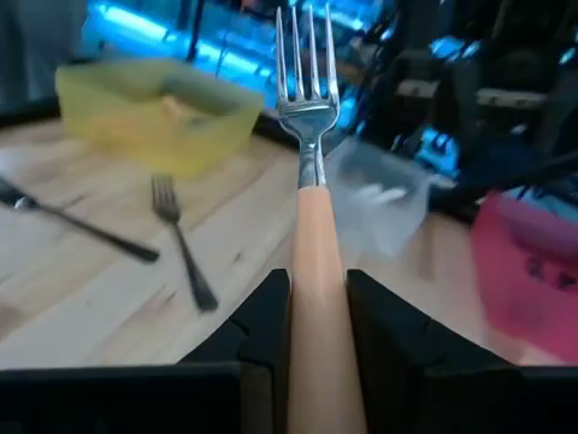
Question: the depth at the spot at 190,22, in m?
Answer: 4.374 metres

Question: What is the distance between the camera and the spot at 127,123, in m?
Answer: 0.428 metres

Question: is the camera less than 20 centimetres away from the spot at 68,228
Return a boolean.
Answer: false

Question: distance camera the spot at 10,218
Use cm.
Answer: 30.6 centimetres

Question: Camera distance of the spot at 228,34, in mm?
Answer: 4185 millimetres

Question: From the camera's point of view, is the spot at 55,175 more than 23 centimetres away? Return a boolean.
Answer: true

